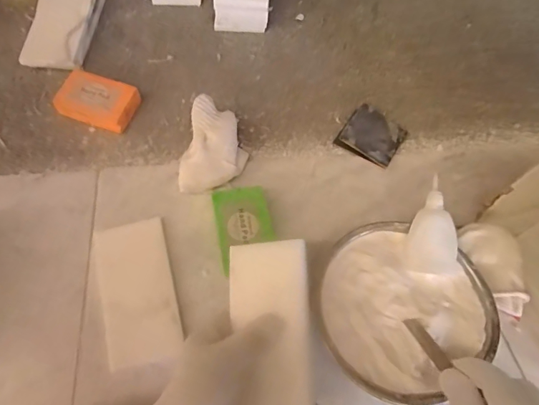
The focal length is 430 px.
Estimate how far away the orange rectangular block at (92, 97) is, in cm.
55.1
